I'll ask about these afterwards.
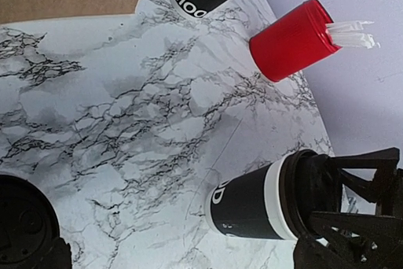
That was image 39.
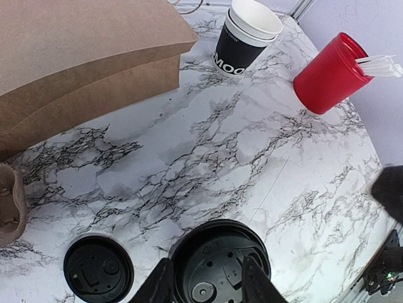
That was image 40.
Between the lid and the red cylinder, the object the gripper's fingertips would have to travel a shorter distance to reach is the lid.
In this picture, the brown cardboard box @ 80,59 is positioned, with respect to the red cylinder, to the left.
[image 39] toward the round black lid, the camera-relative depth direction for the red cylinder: closer
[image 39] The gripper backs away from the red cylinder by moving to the left.
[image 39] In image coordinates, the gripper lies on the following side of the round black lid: right.
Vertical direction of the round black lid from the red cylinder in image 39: down
